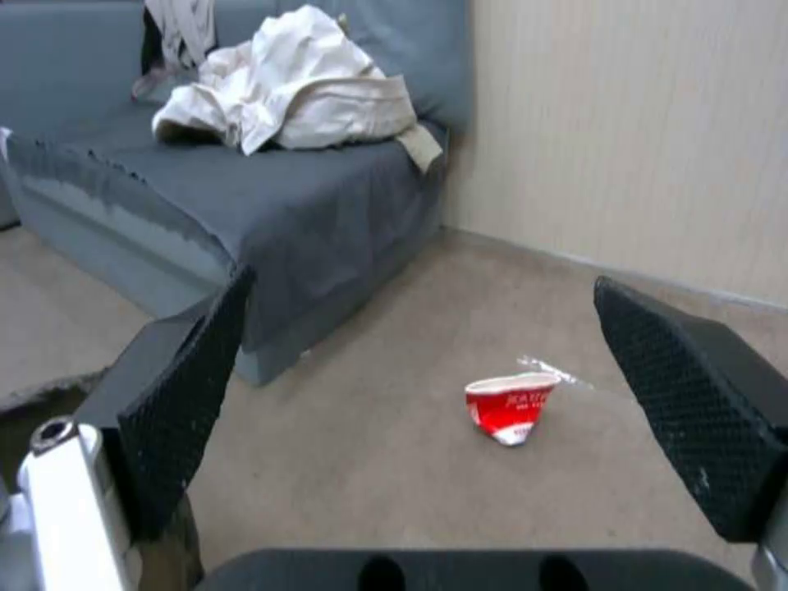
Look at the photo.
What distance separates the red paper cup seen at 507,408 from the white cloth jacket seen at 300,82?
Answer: 661 mm.
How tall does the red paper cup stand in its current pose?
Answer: 83 mm.
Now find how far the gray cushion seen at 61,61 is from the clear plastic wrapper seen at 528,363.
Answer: 1686 mm.
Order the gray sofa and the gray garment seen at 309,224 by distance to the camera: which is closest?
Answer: The gray garment.
